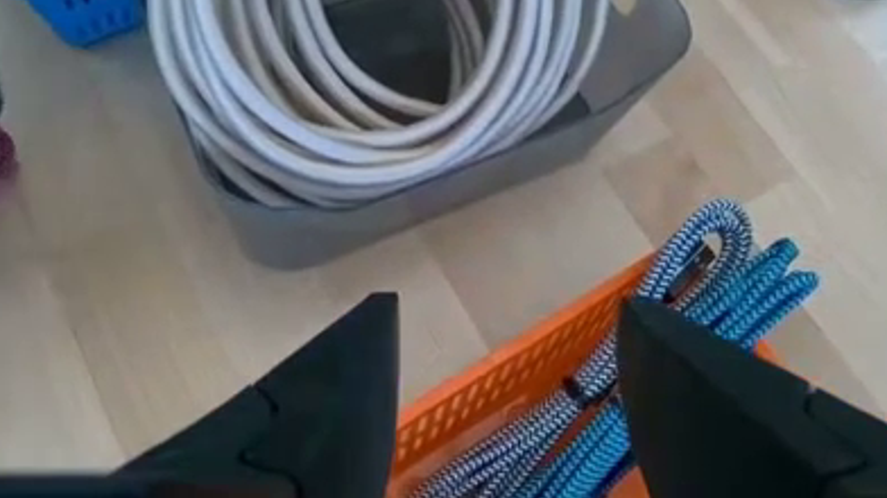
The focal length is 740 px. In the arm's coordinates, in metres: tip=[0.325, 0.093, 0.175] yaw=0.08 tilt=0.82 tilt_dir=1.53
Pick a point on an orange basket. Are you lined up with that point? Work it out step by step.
Orange basket: at (505, 372)
Spot straight below the gripper: (416, 458)
Error right in the picture ≈ 0.028 m
Error up in the picture ≈ 0.026 m
Picture right, in the arm's axes = (cos(yaw), sin(yaw)) = (cos(0.08), sin(0.08)) = (0.997, 0.080)
Picture up, in the arm's axes = (-sin(yaw), cos(yaw)) = (-0.080, 0.997)
Move = error right × picture right + error up × picture up = 0.028 × (0.997, 0.080) + 0.026 × (-0.080, 0.997) = (0.026, 0.028) m
Goal = tip + move = (0.325, 0.093) + (0.026, 0.028) = (0.351, 0.121) m
Distance to move = √(0.026² + 0.028²) = 0.038 m
Lined up (within 0.02 m)? 0.038 ≥ 0.02, so no
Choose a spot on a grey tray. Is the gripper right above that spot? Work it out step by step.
Grey tray: at (618, 46)
Spot straight below the gripper: (416, 458)
Error right in the picture ≈ 0.092 m
Error up in the picture ≈ 0.188 m
Picture right, in the arm's axes = (cos(yaw), sin(yaw)) = (cos(0.08), sin(0.08)) = (0.997, 0.080)
Picture up, in the arm's axes = (-sin(yaw), cos(yaw)) = (-0.080, 0.997)
Move = error right × picture right + error up × picture up = 0.092 × (0.997, 0.080) + 0.188 × (-0.080, 0.997) = (0.077, 0.195) m
Goal = tip + move = (0.325, 0.093) + (0.077, 0.195) = (0.402, 0.288) m
Distance to move = √(0.077² + 0.195²) = 0.210 m
Lined up (within 0.02 m)? 0.210 ≥ 0.02, so no
